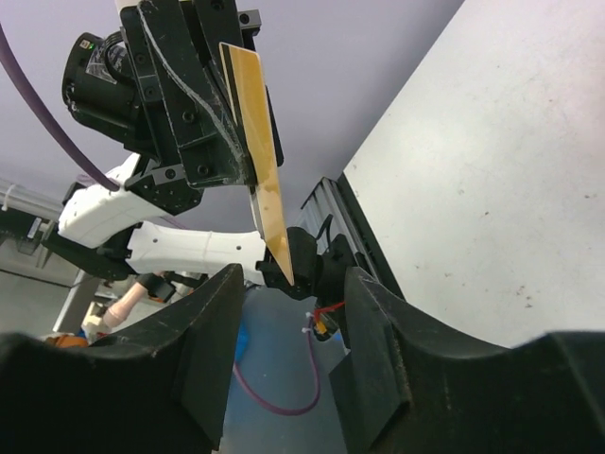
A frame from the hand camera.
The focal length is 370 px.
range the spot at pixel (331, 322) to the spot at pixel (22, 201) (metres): 0.605
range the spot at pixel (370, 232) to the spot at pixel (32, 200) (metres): 0.621
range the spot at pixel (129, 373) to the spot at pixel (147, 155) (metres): 0.280
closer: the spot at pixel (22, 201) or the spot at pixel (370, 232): spot at pixel (370, 232)
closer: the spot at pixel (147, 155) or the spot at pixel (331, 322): spot at pixel (147, 155)
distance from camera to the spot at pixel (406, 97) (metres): 0.638
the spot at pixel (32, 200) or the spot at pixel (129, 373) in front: spot at pixel (129, 373)
